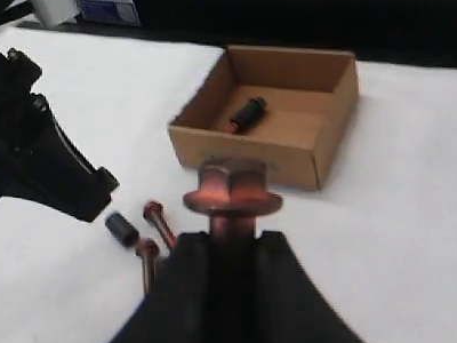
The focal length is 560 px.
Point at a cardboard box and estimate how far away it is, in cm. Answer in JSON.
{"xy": [310, 88], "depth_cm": 60.7}
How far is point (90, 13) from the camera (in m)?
0.905
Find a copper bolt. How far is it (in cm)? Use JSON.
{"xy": [147, 250], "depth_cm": 47.2}
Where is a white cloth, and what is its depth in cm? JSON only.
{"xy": [447, 222], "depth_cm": 44.4}
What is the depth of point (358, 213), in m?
0.469
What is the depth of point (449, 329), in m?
0.377
